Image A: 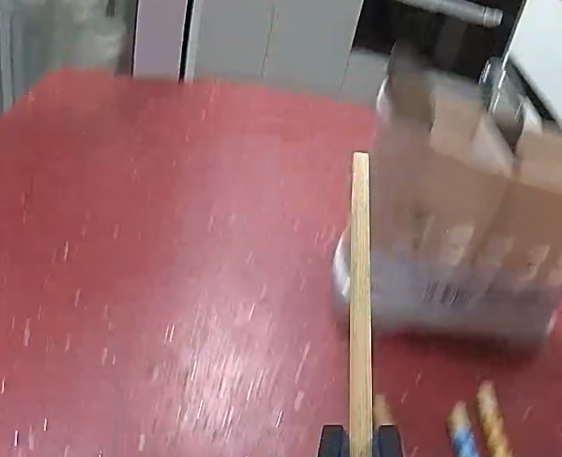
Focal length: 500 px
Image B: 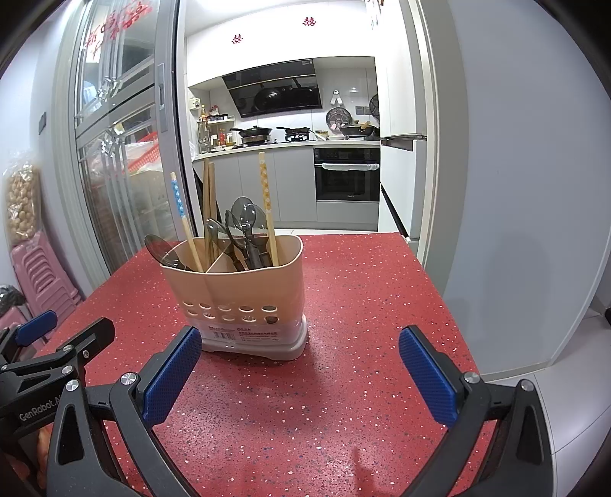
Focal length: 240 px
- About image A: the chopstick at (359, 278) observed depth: 16 cm
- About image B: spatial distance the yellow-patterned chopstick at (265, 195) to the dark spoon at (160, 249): 14 cm
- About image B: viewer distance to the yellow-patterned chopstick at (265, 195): 27 cm
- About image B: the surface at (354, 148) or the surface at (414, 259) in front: The surface at (414, 259)
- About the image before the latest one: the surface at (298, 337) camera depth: 30 cm
